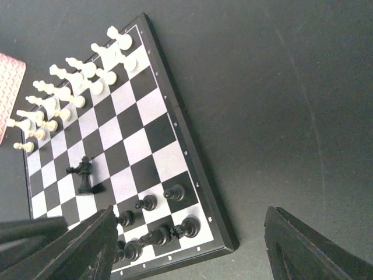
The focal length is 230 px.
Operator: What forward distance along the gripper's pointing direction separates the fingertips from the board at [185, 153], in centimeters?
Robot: 11.9
